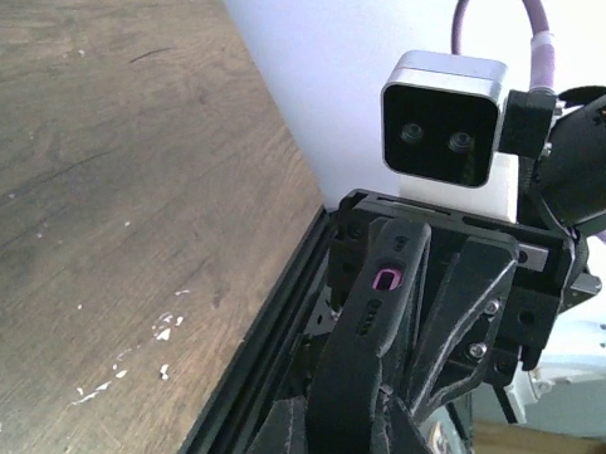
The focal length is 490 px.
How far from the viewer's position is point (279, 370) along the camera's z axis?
18.63 inches

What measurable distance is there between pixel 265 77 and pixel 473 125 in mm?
571

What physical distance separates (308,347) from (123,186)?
9.34 inches

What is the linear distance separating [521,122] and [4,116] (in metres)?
0.300

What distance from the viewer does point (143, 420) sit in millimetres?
328

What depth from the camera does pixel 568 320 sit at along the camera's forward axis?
0.428 metres

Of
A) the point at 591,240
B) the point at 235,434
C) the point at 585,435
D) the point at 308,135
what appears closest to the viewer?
the point at 591,240

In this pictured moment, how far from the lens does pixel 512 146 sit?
17.6 centimetres

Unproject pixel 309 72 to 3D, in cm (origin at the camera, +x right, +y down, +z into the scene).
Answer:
(1.0, -21.2, 68.6)

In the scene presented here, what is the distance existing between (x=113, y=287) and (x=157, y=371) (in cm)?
6.7

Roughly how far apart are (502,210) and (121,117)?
1.033ft

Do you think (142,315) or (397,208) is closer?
(397,208)

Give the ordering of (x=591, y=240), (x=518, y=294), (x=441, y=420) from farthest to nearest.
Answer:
(x=441, y=420) > (x=591, y=240) > (x=518, y=294)

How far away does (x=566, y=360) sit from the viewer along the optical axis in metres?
0.429

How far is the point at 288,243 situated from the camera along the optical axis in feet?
1.886

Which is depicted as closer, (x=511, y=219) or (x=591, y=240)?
(x=511, y=219)

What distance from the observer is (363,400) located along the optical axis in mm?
84

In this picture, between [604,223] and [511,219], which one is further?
[604,223]

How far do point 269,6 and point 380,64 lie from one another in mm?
164

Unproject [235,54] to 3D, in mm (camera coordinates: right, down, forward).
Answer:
(-81, -208, 611)

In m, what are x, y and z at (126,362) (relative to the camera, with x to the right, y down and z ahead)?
(-0.118, 0.091, 0.331)

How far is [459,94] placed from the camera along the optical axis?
16.4cm

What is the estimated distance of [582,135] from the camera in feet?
0.777
